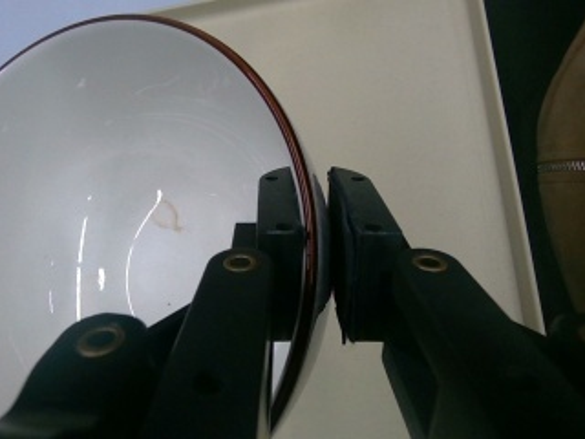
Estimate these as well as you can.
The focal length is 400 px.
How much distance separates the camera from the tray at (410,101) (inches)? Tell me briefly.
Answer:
The tray at (410,101) has a depth from the camera of 10.4in.
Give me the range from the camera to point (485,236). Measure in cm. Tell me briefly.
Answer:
The estimated depth of point (485,236) from the camera is 24.3cm.
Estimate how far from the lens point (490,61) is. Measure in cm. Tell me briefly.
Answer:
In camera coordinates, point (490,61) has a depth of 25.3cm.
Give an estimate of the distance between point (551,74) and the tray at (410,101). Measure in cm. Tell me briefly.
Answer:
Going straight from point (551,74) to the tray at (410,101) covers 11.4cm.
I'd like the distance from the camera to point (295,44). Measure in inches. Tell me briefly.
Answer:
The distance between the lens and point (295,44) is 11.2in.
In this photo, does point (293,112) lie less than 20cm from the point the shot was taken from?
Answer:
No
